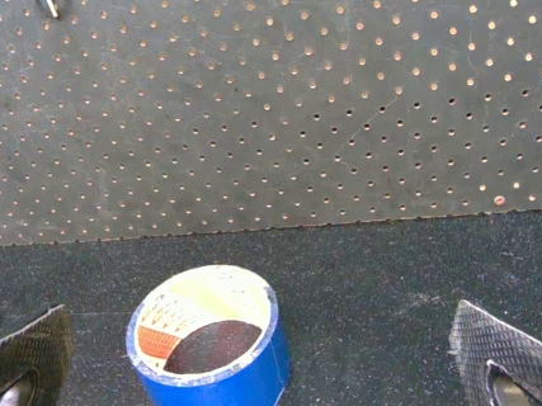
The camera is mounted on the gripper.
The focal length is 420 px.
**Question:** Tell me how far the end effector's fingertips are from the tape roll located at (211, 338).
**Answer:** 208 mm from the fingertips.

